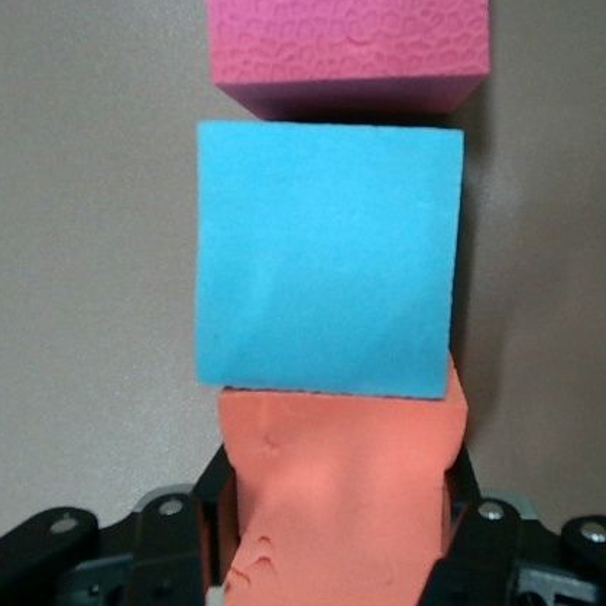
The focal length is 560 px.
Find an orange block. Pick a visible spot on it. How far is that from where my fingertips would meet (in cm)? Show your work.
Where the fingertips would meet: at (345, 477), depth ≈ 16.4 cm
Orange block: at (342, 491), depth ≈ 12.9 cm
Forward = object depth - fingertip depth = 12.9 - 16.4 = -3.5 cm
Right of the fingertips ≈ 0.1 cm
Down from the fingertips ≈ -1.0 cm
Straight-line distance = √(forward² + right² + down²) = √((-3.5)² + 0.1² + (-1.0)²) = 3.6 cm
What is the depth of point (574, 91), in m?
0.178
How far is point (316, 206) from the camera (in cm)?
12.3
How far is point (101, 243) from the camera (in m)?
0.180
